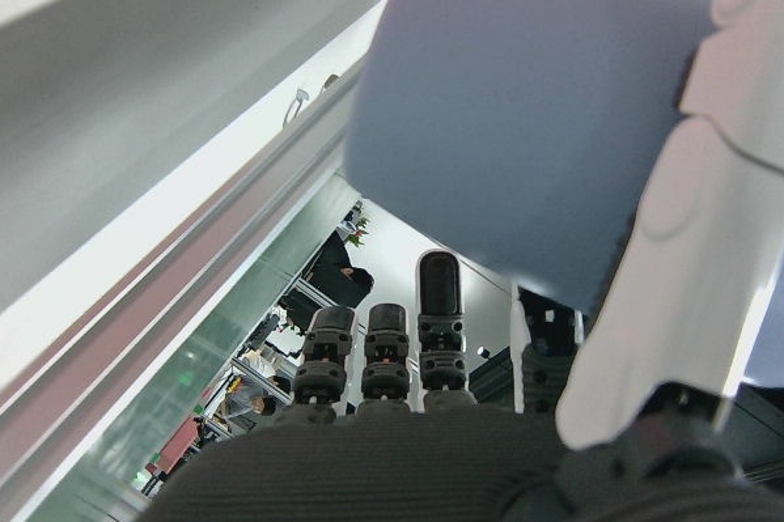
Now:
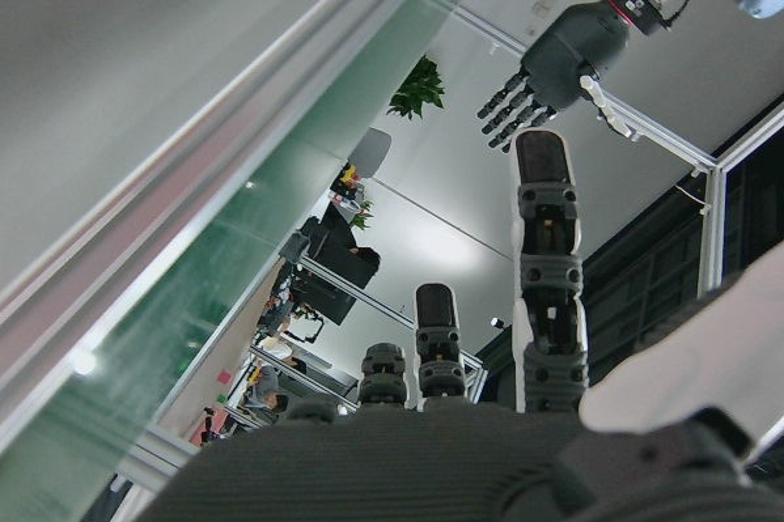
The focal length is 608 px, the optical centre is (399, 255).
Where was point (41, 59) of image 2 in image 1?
[26, 112]
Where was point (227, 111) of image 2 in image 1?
[217, 207]
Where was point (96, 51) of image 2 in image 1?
[89, 101]
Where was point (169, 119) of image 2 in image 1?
[164, 161]
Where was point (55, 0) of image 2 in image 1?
[47, 53]
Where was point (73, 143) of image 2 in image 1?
[57, 190]
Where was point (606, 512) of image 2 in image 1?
on the gripper
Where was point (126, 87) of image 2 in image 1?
[119, 133]
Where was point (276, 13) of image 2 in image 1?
[287, 55]
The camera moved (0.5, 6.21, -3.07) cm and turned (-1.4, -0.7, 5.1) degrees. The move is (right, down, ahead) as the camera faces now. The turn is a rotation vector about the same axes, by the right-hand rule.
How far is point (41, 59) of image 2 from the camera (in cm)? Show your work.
Match in image 1: (26, 112)
Lens distortion: small
Without the rotation = (26, 112) rotated by (1.4, 0.7, -5.1) degrees = (22, 131)
Parallax in y = 131 - 59 = 72 px
Pixels from centre = 131 - 255 = -124 px
Depth = (focal length * move down - pixels from centre * move ahead) / parallax = (608 * 6.21 - (-124) * (-3.07)) / 72 = (3775.68 - 380.68) / 72 = 3395 / 72 = 47.2 cm
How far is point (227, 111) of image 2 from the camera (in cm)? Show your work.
Match in image 1: (217, 207)
Lens distortion: small
Without the rotation = (217, 207) rotated by (1.4, 0.7, -5.1) degrees = (221, 208)
Parallax in y = 208 - 111 = 97 px
Pixels from centre = 208 - 255 = -47 px
Depth = (focal length * move down - pixels from centre * move ahead) / parallax = (608 * 6.21 - (-47) * (-3.07)) / 97 = (3775.68 - 144.29) / 97 = 3631.39 / 97 = 37.4 cm
